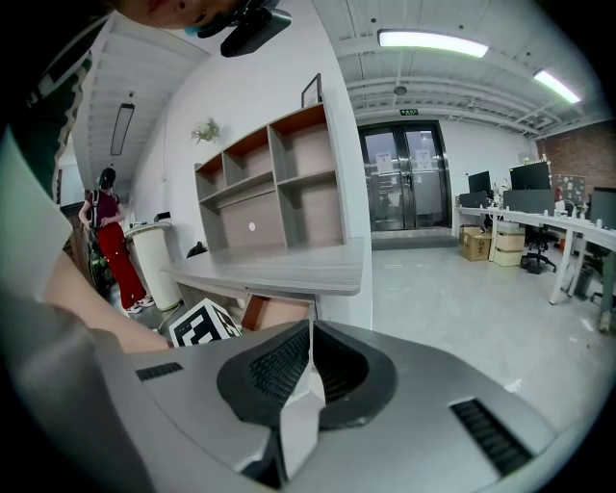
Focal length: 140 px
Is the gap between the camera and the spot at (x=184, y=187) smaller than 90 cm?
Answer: Nope.
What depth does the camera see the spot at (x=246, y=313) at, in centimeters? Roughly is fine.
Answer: 44 cm.
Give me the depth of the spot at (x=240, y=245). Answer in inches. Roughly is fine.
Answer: 44 in.
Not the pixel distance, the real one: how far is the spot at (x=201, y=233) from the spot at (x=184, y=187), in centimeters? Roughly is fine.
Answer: 59 cm.
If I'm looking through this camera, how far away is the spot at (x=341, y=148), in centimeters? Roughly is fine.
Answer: 66 cm.
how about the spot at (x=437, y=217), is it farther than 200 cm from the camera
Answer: Yep.
